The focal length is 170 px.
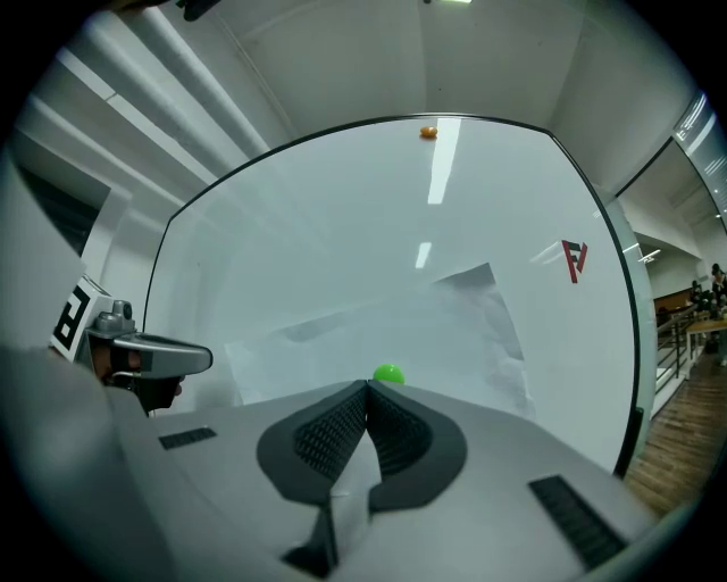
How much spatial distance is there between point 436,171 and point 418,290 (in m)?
0.17

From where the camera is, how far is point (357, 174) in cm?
22.3

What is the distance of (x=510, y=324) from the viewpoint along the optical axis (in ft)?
0.45

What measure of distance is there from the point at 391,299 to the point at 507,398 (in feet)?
0.51

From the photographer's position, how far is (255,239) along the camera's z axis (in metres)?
0.24

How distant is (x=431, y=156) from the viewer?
206 mm

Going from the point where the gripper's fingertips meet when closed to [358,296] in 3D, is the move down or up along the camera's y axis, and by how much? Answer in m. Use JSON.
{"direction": "up", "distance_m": 0.049}

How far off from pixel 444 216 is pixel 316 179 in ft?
0.67

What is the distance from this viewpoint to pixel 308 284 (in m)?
0.20

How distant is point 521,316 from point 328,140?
1.353 ft

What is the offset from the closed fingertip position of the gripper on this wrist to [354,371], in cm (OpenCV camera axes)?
(-0.3, 2.4, 5.4)

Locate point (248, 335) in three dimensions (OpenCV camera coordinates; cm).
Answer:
(-15.5, 5.7, 19.8)

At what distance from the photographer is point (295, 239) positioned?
0.22 m

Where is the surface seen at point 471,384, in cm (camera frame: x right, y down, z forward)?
(10.0, 8.6, 13.4)

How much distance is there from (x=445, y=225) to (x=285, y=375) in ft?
0.82

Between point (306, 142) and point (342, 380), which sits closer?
point (342, 380)

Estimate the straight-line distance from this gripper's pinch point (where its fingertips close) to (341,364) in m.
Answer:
0.06

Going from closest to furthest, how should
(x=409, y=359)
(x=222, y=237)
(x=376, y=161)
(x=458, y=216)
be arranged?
(x=409, y=359)
(x=458, y=216)
(x=376, y=161)
(x=222, y=237)

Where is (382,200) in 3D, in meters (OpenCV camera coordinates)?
(0.022, -0.117, 0.202)

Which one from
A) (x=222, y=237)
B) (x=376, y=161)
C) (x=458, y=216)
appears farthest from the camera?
(x=222, y=237)

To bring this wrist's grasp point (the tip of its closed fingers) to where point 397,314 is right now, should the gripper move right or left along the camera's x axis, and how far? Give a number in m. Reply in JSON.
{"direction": "right", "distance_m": 0.038}

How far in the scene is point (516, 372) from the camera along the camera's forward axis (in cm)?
12.6

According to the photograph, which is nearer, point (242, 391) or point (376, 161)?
point (242, 391)

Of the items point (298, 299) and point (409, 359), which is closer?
point (409, 359)

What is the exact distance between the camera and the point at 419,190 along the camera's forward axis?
195 millimetres

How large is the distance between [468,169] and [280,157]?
357 mm

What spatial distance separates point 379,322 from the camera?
16.7 cm
